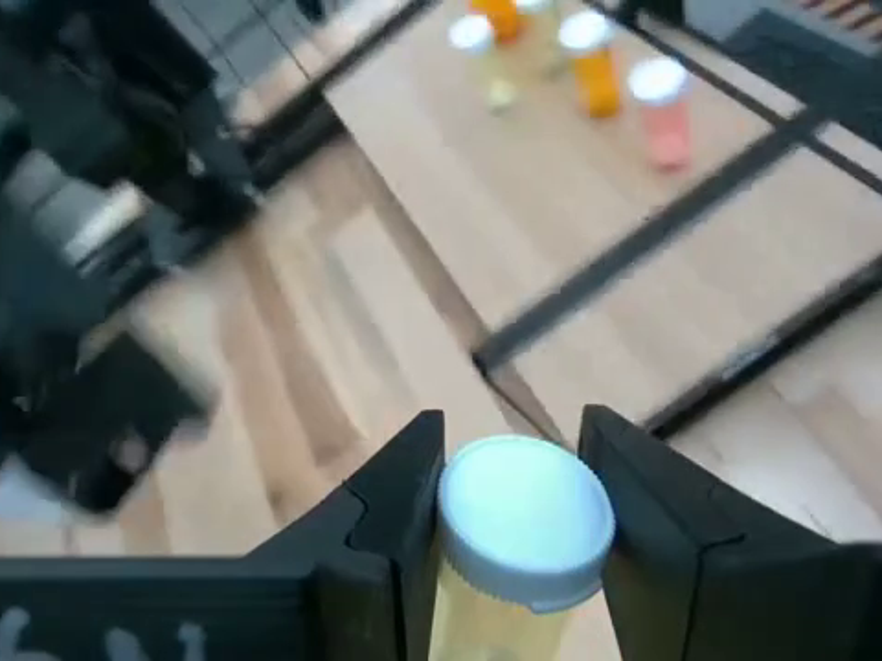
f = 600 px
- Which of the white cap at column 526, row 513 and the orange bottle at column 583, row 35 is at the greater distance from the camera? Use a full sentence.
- Of the two, the white cap at column 526, row 513 and the orange bottle at column 583, row 35, the farther is the orange bottle.
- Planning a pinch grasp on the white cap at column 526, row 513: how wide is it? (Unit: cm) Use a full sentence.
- The real-world width of the white cap at column 526, row 513 is close to 2.3 cm.
